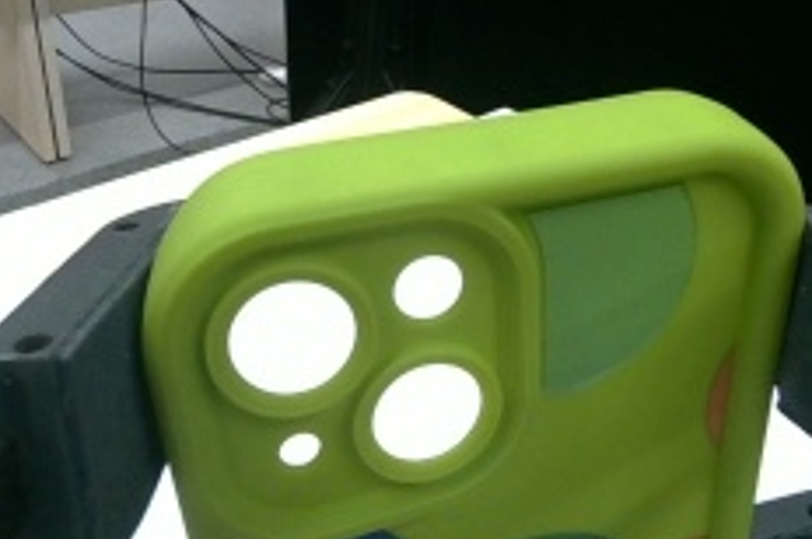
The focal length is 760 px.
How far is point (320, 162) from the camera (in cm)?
8.1
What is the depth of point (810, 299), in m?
0.089
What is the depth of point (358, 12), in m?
1.428
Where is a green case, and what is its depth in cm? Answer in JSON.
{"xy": [467, 302], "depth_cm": 8.1}
